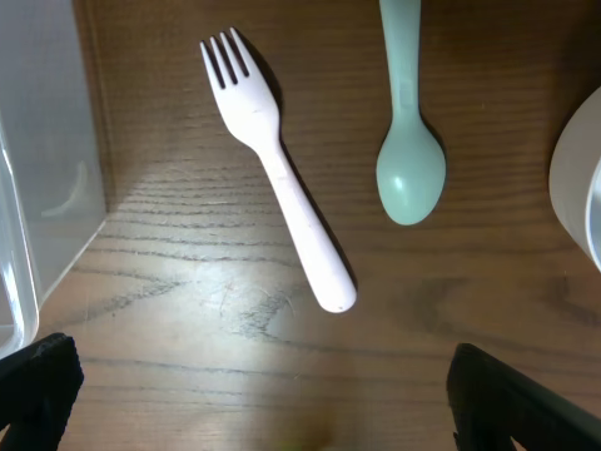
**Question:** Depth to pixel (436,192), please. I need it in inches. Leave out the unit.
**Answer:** 8

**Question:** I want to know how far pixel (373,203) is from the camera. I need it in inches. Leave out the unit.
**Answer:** 9

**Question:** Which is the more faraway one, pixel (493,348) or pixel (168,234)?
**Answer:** pixel (493,348)

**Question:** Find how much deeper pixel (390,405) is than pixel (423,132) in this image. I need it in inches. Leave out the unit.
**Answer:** 3

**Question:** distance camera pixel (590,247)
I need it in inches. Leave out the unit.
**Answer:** 7

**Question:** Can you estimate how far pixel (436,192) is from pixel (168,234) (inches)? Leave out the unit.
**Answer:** 6

